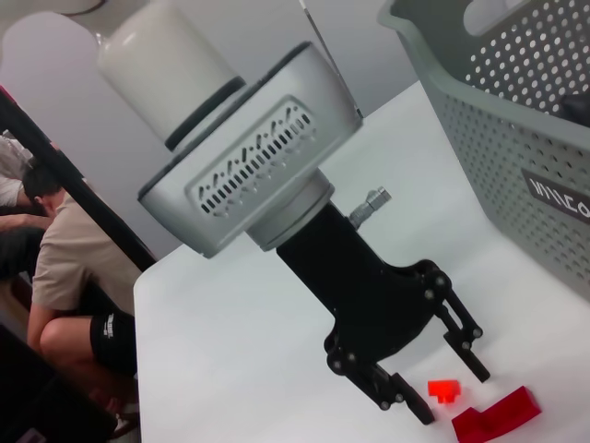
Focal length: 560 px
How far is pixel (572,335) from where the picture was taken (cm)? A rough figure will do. 35cm
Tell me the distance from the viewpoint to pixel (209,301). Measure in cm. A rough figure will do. 60cm
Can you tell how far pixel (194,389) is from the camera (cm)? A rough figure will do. 50cm
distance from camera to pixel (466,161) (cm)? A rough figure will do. 41cm
